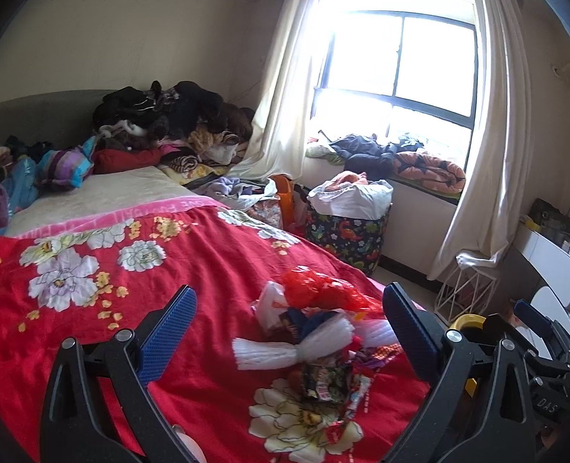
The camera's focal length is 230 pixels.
Has the point at (x=410, y=279) got more than 3m of space between it and the camera? Write 1 for yes and 0 for no.
Answer: 0
Measure the straight-line distance from the point at (x=249, y=131) to the point at (x=430, y=87). In meters, please.
Answer: Around 1.86m.
camera to the point at (x=249, y=131) distance pls
In meters, please.
Answer: Around 1.80m.
